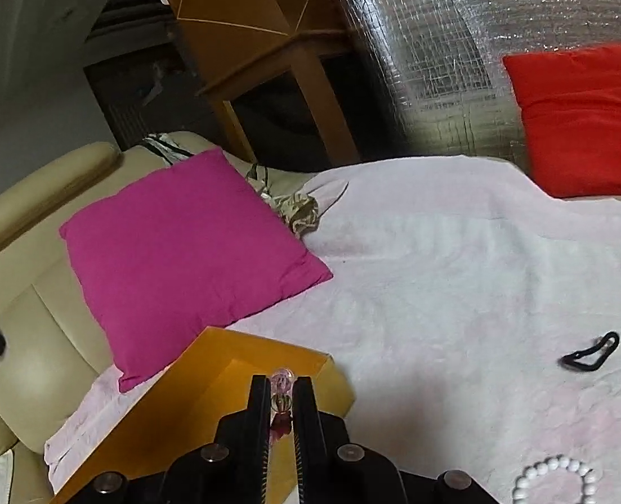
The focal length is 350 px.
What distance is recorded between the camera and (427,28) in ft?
2.549

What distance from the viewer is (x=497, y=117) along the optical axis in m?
0.818

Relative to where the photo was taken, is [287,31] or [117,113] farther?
[117,113]

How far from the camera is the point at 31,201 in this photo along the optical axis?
613 millimetres

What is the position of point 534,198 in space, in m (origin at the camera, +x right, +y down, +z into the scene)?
(0.376, -0.101, 0.490)

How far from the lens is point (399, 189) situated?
626 millimetres

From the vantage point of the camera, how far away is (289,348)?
308 millimetres

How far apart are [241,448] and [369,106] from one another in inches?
41.31

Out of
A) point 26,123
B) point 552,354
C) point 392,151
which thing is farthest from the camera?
point 26,123

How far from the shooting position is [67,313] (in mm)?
527

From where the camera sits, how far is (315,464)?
2.98 inches

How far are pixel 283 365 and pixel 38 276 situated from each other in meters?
0.597

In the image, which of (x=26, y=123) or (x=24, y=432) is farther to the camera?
(x=26, y=123)

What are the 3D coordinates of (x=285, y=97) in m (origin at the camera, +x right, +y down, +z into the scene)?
(-0.063, -0.446, 0.923)

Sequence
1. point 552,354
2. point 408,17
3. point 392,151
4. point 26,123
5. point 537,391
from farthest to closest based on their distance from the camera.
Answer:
point 26,123
point 392,151
point 408,17
point 552,354
point 537,391

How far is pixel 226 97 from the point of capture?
1.012m

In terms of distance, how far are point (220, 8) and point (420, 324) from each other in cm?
101.6

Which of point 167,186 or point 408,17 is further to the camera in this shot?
point 408,17

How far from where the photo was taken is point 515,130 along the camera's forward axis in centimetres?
80.1

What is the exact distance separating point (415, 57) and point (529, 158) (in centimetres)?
43.6

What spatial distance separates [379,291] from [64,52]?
4.673 metres

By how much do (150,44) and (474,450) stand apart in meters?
5.483

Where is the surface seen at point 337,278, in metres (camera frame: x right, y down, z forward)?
(0.044, 0.043, 0.555)
